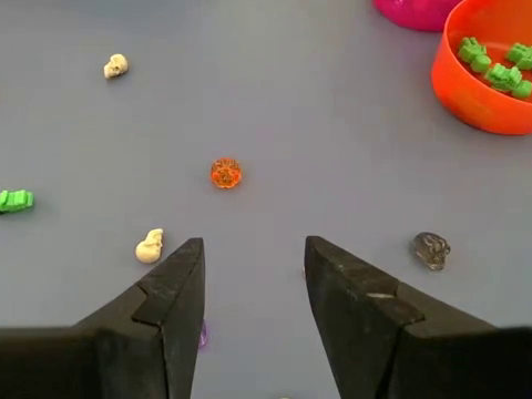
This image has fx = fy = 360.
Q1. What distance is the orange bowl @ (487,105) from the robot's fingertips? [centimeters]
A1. approx 24.1 centimeters

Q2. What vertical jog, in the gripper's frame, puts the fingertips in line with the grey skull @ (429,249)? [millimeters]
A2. In the end effector's frame, the vertical correction needed to align with the grey skull @ (429,249) is 56 millimeters down.

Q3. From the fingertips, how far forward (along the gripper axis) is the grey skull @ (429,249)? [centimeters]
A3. I'd say 10.7 centimeters.

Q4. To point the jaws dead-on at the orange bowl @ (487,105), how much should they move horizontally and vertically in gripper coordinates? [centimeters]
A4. You'd move 17.7 centimeters to the right and 2.8 centimeters up.

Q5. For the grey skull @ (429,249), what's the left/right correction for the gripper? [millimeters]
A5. From here, 124 millimeters to the right.

